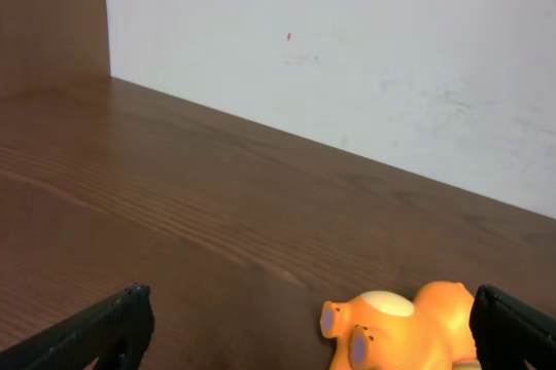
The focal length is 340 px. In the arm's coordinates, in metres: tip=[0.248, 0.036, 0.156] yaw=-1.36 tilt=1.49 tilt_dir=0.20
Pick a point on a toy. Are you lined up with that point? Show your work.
Toy: at (394, 333)
Where the gripper would land if it went straight down: below the picture
Offset right in the picture ≈ 0.084 m
Offset up in the picture ≈ 0.073 m
Picture right, in the arm's axes = (cos(yaw), sin(yaw)) = (cos(-1.36), sin(-1.36)) = (0.209, -0.978)
Picture up, in the arm's axes = (-sin(yaw), cos(yaw)) = (0.978, 0.209)
Move = offset right · picture right + offset up · picture up = 0.084 · (0.209, -0.978) + 0.073 · (0.978, 0.209) = (0.089, -0.067) m
New position = tip + move = (0.248, 0.036) + (0.089, -0.067) = (0.337, -0.031) m
Length of the move = √(0.089² + (-0.067)²) = 0.111 m
Lined up (within 0.02 m)? 0.111 ≥ 0.02, so no
